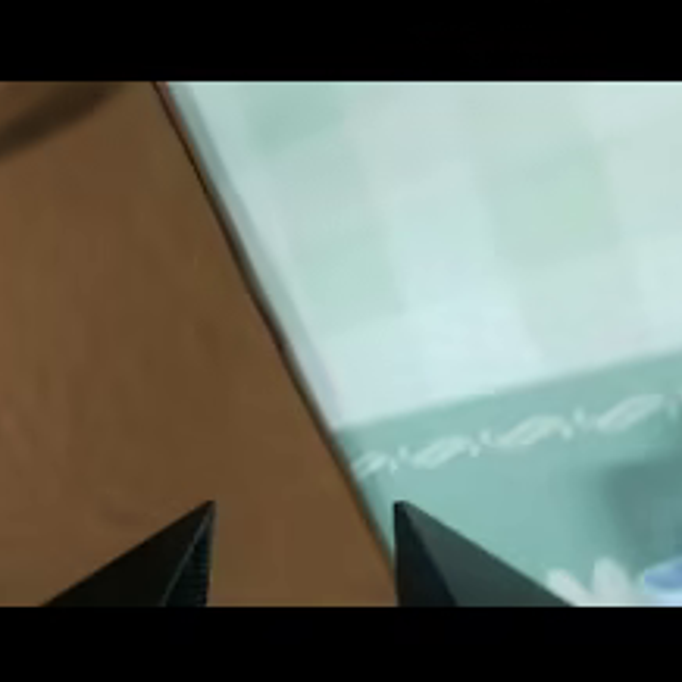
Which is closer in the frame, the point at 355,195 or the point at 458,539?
the point at 458,539

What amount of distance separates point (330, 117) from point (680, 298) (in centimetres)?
14.8

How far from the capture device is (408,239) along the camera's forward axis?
0.937 ft

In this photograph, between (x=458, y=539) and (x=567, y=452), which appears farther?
(x=567, y=452)

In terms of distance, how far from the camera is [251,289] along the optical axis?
0.32 meters

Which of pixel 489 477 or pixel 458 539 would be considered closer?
pixel 458 539

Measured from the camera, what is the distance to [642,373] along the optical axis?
0.26 m

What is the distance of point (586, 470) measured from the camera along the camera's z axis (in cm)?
27.3

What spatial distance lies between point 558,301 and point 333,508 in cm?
13.4

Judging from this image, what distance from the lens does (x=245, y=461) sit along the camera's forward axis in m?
0.34

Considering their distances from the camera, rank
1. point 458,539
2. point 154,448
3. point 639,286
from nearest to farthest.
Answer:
point 458,539, point 639,286, point 154,448

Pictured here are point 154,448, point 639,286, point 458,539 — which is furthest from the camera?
point 154,448

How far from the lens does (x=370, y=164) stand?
11.44 inches

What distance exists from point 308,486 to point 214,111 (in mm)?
172

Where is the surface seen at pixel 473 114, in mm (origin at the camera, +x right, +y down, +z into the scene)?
(48, -83, 272)

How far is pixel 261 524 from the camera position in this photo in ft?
1.12

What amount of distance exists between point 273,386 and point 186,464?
0.07m

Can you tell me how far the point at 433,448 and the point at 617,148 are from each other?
0.13m

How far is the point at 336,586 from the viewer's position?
0.33 m

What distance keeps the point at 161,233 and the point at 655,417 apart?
8.72 inches

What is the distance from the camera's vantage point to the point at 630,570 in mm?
274

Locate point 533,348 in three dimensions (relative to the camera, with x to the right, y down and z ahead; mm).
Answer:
(72, 3, 273)

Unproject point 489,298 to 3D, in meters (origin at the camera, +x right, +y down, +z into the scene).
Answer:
(0.056, -0.016, 0.276)
